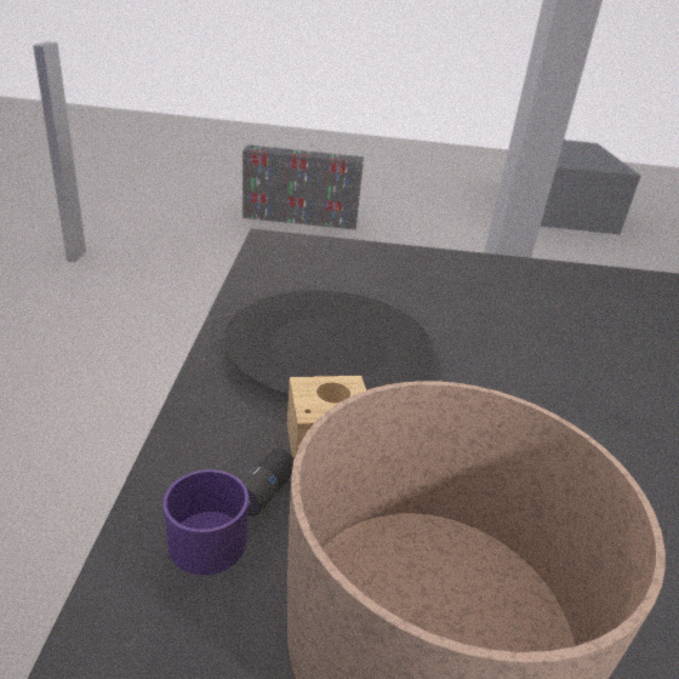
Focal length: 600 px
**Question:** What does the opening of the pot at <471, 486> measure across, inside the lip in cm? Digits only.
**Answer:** 18

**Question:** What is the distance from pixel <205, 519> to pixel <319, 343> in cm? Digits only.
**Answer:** 26

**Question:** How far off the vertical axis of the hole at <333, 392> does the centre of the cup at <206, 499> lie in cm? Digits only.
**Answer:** 14

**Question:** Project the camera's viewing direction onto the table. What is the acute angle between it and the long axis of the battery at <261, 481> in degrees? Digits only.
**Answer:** 25

